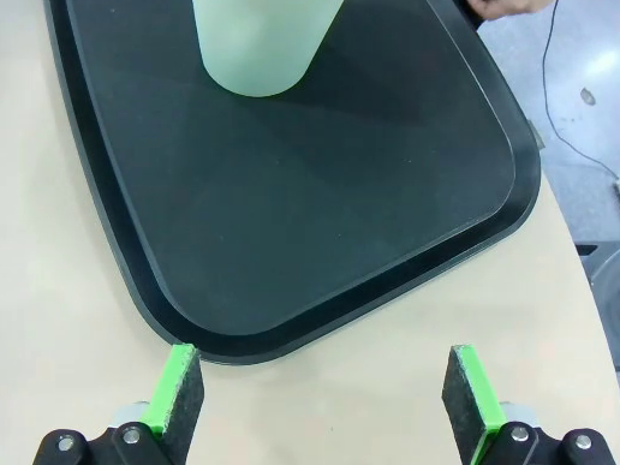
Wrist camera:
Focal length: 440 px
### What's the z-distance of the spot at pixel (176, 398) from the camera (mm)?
110

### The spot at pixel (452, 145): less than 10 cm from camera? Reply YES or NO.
NO

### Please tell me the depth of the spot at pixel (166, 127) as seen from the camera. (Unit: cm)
23.8

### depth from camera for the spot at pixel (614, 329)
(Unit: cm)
82.1

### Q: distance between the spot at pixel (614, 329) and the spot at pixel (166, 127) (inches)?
40.3

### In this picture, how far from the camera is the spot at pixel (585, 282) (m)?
0.276

